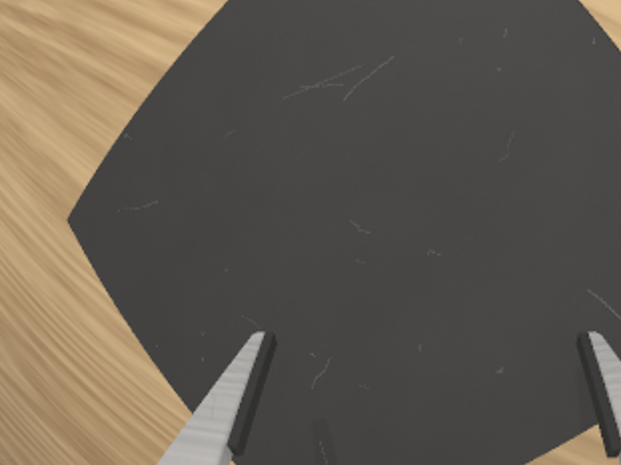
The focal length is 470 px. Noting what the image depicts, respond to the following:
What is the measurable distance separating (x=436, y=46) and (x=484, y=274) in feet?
0.19

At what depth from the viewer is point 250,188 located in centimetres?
13.2

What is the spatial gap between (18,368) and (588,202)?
36.9cm

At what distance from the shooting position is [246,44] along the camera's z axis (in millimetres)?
125

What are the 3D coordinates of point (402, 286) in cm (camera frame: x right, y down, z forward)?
(2.3, 1.4, 11.7)

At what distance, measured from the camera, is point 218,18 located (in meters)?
0.13

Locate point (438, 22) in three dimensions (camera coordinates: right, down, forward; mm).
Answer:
(28, -50, 102)

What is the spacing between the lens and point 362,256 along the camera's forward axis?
4.75 inches

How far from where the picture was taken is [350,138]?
0.12 m

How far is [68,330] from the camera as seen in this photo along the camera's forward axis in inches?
10.08

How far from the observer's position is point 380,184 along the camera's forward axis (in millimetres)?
115

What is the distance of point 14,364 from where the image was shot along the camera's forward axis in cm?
30.3
